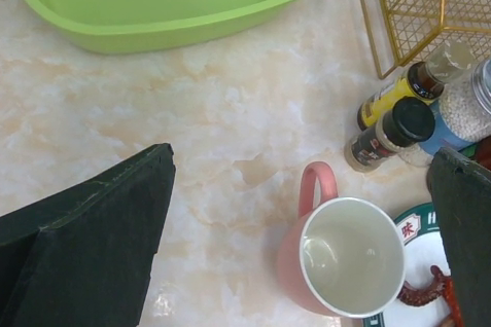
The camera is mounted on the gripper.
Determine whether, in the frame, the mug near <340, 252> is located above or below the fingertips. below
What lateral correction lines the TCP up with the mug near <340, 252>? right 1.5 inches
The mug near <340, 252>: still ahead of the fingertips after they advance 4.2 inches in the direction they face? no
